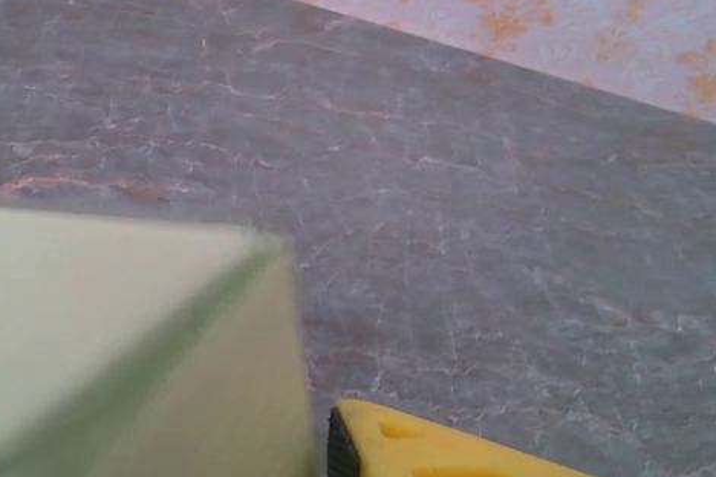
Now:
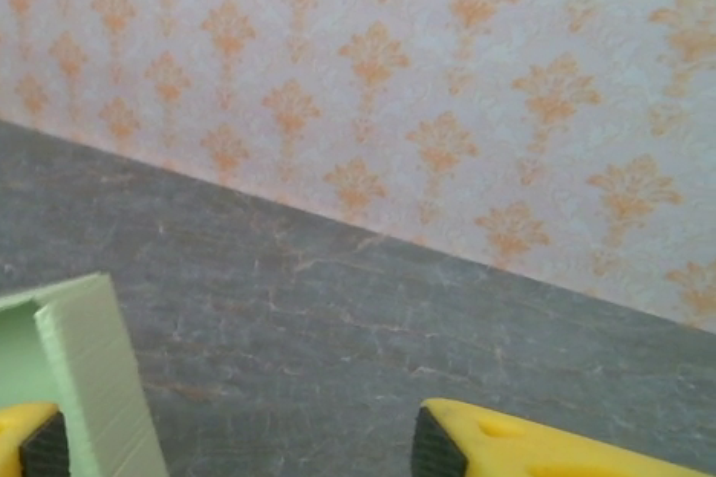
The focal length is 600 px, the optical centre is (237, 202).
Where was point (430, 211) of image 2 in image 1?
out of view
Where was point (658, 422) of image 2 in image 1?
[683, 210]
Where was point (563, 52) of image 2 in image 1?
out of view
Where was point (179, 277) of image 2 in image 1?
[104, 55]
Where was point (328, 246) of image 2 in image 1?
[289, 27]
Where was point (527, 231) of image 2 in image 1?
[528, 8]
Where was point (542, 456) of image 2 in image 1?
on the gripper
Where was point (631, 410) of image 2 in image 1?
[654, 198]
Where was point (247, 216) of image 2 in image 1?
out of view
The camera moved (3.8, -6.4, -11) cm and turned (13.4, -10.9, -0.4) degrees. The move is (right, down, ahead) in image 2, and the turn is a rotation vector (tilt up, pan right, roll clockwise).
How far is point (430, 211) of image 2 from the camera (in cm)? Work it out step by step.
In image 1: out of view, so can't triangulate
Depth by eye ~ 53.6 cm
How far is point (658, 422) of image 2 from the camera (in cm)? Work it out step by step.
In image 1: (683, 210)
Lens distortion: small
With the camera's turn undone = (683, 210) rotated by (-13.4, 10.9, 0.4) degrees = (914, 374)
Shift in x = 914 - 658 = 256 px
Pixels from centre = 914 - 237 = 677 px
Depth = (focal length * move right - pixels from centre * move ahead) / shift = (600 * 3.8 - 677 * (-11)) / 256 = (2280 - (-7447)) / 256 = 9727 / 256 = 38.0 cm
